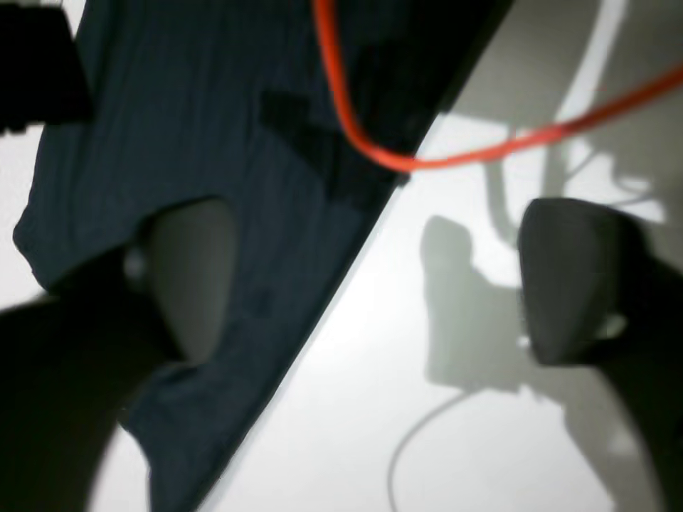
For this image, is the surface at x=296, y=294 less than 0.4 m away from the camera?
yes
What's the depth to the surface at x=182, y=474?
The surface at x=182, y=474 is at a depth of 0.330 m.
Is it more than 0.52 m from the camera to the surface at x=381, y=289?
no
